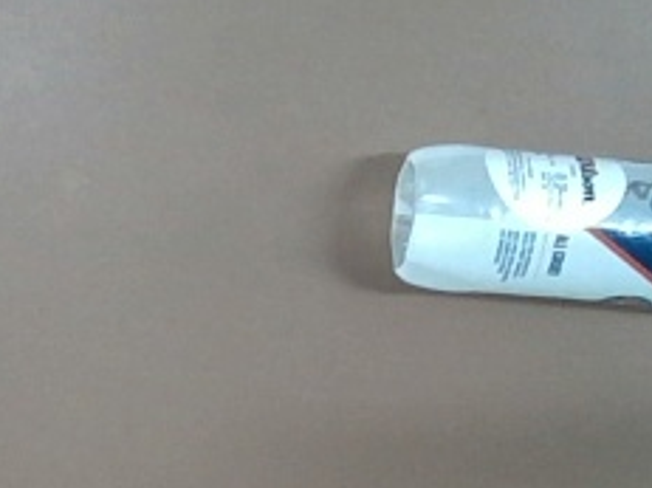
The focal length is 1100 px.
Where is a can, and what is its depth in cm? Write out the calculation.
Position in the image: (619, 229)
Edge pixels: (613, 301), (624, 161)
Span in the image = √((624 − 613)² + (301 − 161)²) = 140 px
True span ≈ 7.0 cm
Distance from the camera = focal length × true span ÷ span in the image = 1100 × 7.0 ÷ 140 = 55.0 cm
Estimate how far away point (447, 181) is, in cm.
54.1
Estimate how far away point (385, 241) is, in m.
0.610
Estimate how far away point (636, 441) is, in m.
0.625
